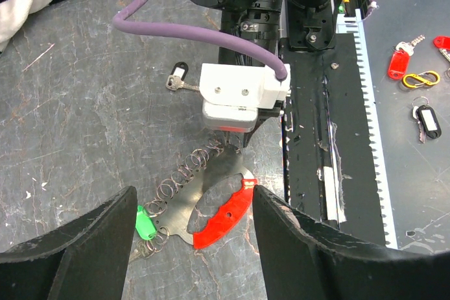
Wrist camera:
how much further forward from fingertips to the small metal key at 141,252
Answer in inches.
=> It's 2.0 in.
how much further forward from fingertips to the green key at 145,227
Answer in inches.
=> It's 3.1 in.
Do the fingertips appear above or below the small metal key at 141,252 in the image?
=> In the image, the fingertips are above the small metal key at 141,252.
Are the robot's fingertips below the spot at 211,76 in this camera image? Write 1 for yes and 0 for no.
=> 1.
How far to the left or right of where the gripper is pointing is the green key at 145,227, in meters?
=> Should be 0.063 m to the left.
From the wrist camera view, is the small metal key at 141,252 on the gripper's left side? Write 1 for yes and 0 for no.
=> 1
